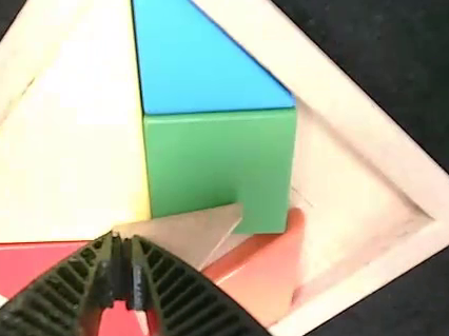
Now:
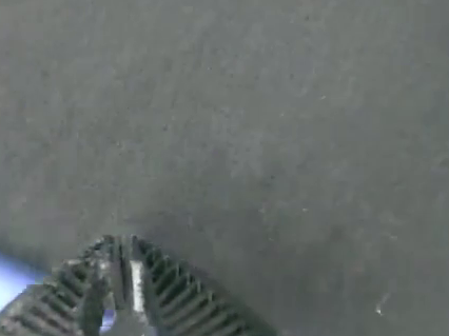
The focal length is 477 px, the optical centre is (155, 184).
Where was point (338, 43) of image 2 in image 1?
out of view
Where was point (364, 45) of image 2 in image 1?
out of view
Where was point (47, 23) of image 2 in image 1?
out of view
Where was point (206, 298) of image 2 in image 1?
on the gripper
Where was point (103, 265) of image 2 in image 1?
moved
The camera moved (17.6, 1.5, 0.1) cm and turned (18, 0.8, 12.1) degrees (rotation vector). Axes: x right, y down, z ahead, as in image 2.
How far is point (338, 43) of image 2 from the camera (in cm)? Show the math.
Match in image 1: out of view, so can't triangulate
Estimated depth ≈ 12.3 cm
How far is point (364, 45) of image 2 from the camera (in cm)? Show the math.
Match in image 1: out of view, so can't triangulate
Estimated depth ≈ 12.4 cm
